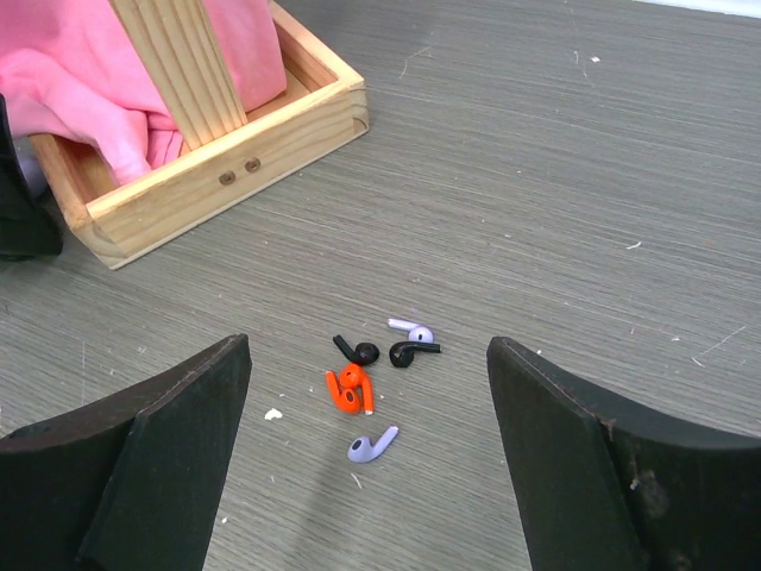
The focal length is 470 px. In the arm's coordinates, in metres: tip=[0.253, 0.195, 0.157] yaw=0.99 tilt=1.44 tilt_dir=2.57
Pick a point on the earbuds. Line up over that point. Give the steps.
Earbuds: at (353, 375)
Spot straight below the gripper: (390, 452)
Error right in the image: about -0.021 m
Error up in the image: about 0.043 m
Image right, in the arm's axes = (cos(yaw), sin(yaw)) = (cos(0.99), sin(0.99)) = (0.549, 0.836)
Image up, in the arm's axes = (-sin(yaw), cos(yaw)) = (-0.836, 0.549)
Move = error right * image right + error up * image up = -0.021 * (0.549, 0.836) + 0.043 * (-0.836, 0.549) = (-0.047, 0.006) m
New position = tip + move = (0.253, 0.195) + (-0.047, 0.006) = (0.206, 0.201) m
Distance to move = sqrt((-0.047)^2 + 0.006^2) = 0.047 m
Lined up to begin with (within 0.02 m)? 0.047 >= 0.02, so no
